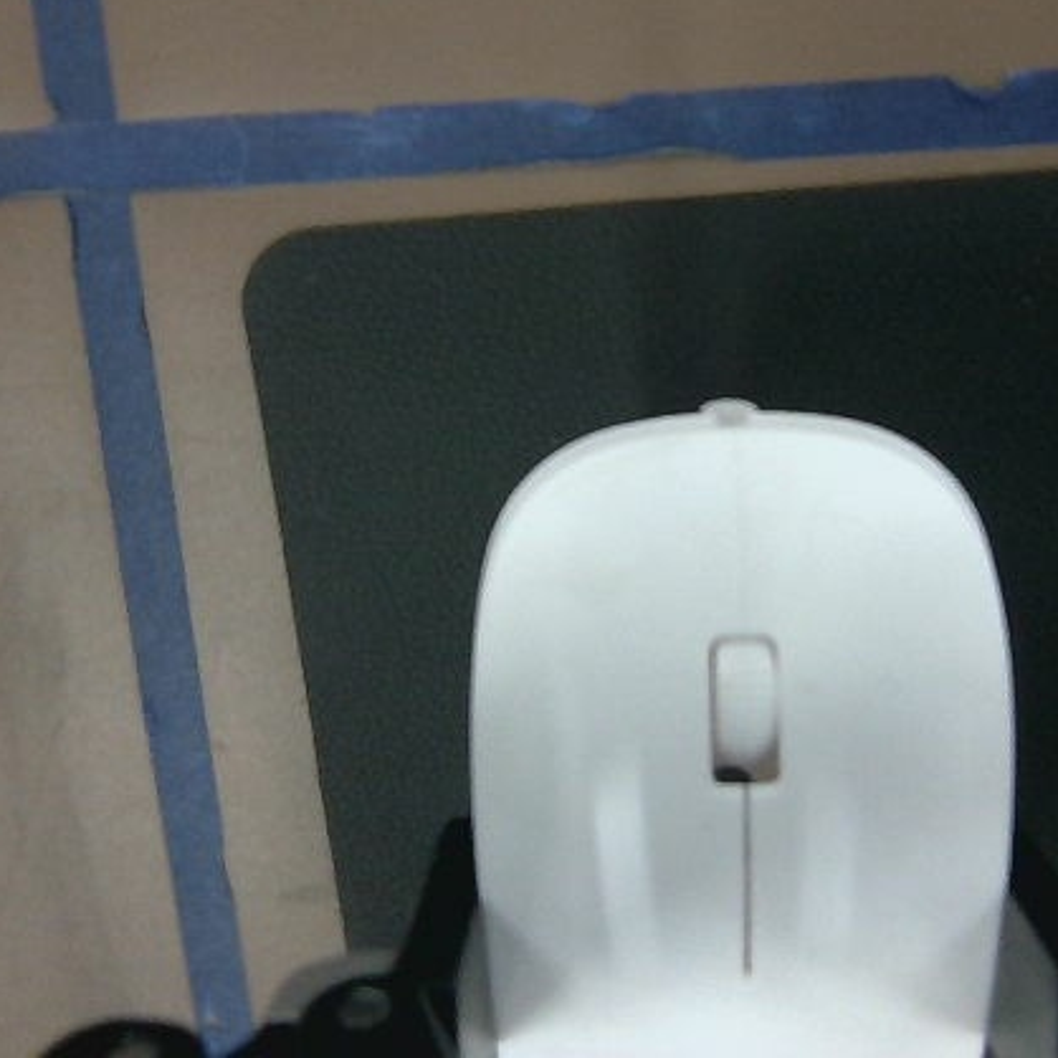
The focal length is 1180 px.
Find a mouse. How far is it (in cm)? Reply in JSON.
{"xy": [745, 664], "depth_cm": 12.3}
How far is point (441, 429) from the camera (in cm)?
17.4
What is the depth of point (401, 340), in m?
0.17
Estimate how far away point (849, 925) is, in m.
0.13
